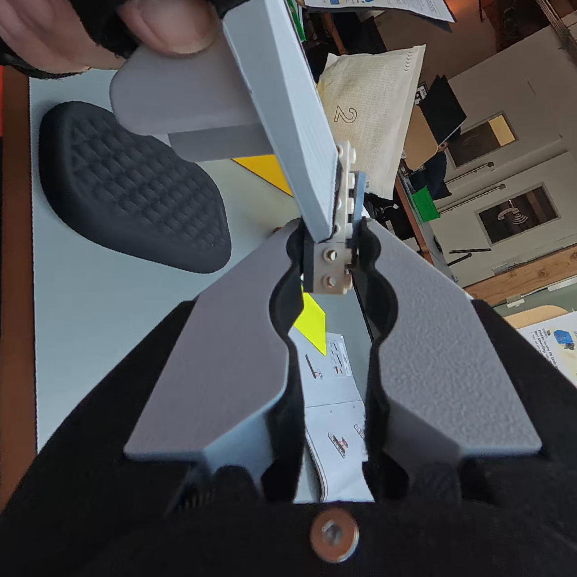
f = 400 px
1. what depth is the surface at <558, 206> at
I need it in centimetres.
Around 416.5 centimetres.
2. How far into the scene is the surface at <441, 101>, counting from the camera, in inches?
I'd estimate 79.9 inches.
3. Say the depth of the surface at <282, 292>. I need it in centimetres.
Somewhere near 10.0 centimetres.
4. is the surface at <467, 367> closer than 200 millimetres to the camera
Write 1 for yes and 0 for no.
1
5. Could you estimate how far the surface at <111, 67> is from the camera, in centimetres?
Its depth is about 15.4 centimetres.
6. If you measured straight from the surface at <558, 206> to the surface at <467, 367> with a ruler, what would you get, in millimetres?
Best guess: 5220 millimetres.
